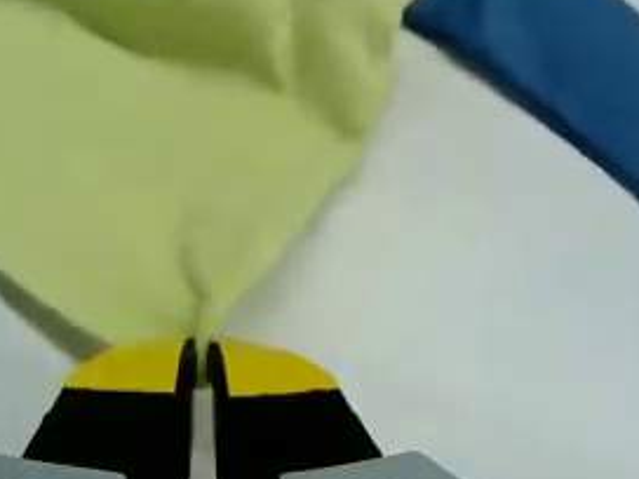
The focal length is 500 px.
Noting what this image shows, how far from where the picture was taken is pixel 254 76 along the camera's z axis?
0.174 meters

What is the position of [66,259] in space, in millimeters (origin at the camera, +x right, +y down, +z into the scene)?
(-77, 9, 142)

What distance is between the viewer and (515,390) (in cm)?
14.3

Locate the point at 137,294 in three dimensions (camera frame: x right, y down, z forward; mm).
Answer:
(-51, 17, 137)

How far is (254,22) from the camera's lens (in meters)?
0.170

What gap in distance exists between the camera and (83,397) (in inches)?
3.27

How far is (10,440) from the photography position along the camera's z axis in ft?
0.414

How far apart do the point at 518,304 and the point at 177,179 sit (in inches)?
4.70

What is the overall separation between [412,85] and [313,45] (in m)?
0.048

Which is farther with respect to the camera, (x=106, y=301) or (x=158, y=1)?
(x=158, y=1)

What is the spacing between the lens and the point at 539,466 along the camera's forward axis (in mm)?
132

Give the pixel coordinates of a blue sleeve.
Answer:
[635, 95]

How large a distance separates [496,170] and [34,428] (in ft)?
0.588

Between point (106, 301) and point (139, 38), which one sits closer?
point (106, 301)

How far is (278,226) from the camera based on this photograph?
0.152m

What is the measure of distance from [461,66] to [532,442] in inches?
5.91

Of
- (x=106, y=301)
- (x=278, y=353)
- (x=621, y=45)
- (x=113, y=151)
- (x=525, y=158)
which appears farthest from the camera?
(x=621, y=45)

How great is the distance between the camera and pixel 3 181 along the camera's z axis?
153mm

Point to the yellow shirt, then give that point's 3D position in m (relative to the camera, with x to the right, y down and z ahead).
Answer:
(142, 73), at (-0.069, -0.064, 0.178)
